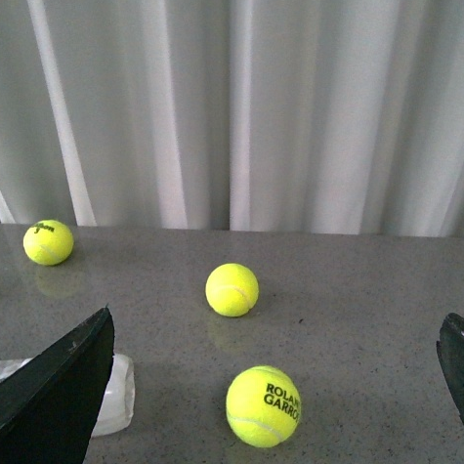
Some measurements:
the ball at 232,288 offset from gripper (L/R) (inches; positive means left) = 0.6
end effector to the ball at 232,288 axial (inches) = 12.1
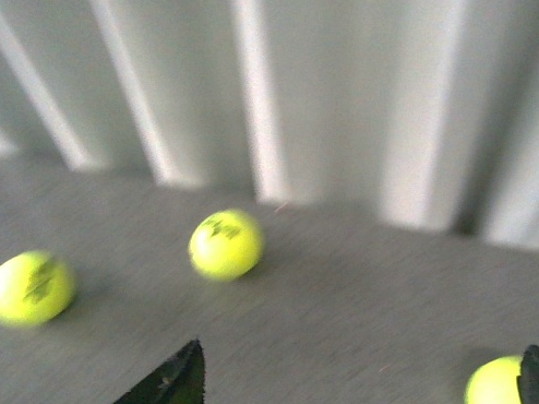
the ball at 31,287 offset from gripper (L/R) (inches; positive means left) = 11.4
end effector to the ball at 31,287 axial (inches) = 10.7
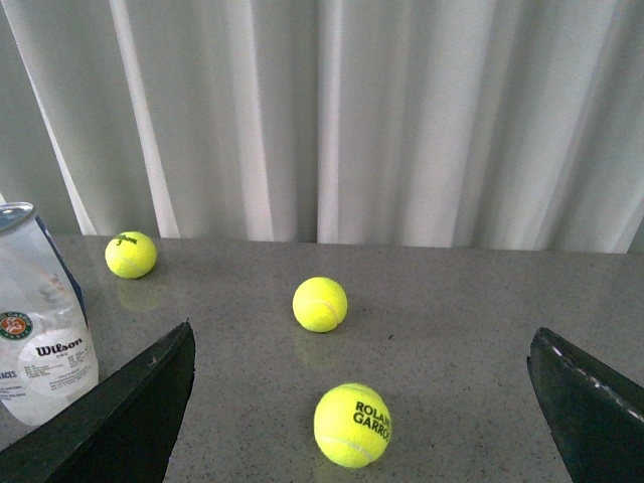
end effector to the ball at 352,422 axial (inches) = 5.2
